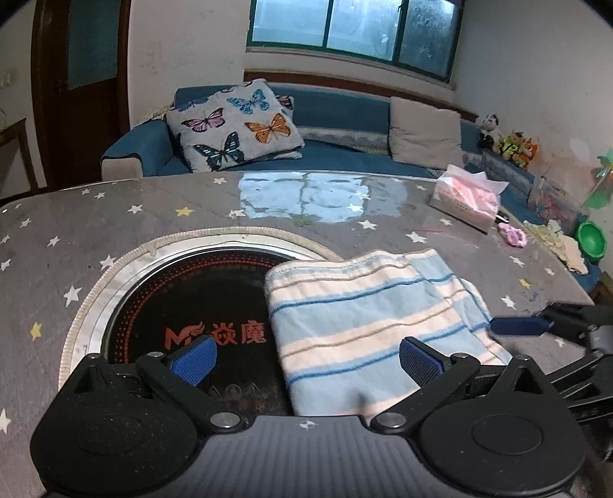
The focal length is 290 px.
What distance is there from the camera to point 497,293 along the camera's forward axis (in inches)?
12.18

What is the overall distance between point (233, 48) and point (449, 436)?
200.7cm

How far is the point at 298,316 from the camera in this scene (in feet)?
0.74

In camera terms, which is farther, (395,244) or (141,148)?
(141,148)

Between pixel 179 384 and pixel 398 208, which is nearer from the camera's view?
pixel 179 384

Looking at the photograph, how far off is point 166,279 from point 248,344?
118mm

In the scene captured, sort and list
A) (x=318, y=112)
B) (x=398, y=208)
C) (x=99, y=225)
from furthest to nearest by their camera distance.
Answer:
(x=318, y=112), (x=398, y=208), (x=99, y=225)

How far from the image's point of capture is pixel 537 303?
0.30 meters

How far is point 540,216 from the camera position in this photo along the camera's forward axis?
4.476 ft

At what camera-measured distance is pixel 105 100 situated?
1373mm

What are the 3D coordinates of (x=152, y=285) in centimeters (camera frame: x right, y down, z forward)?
(-15.8, 1.7, 26.0)

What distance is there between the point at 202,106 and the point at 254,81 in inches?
13.57

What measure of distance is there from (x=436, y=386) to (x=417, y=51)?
3083 millimetres

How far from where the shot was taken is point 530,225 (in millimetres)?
1189

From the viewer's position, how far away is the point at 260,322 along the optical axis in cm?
24.7

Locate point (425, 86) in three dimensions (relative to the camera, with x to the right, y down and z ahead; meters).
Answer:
(1.117, -1.737, 2.135)

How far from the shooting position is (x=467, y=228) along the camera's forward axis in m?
0.43

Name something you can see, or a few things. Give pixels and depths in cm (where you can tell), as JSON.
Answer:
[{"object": "blue sofa", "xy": [336, 153], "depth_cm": 160.6}, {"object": "pink tissue pack", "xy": [468, 199], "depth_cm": 42.0}, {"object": "small pink toy", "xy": [514, 234], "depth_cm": 40.5}, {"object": "grey star-patterned table", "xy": [114, 221], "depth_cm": 32.9}, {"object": "green bowl", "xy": [592, 241]}, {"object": "folded blue-and-cream striped cloth", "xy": [368, 321], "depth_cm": 23.0}]
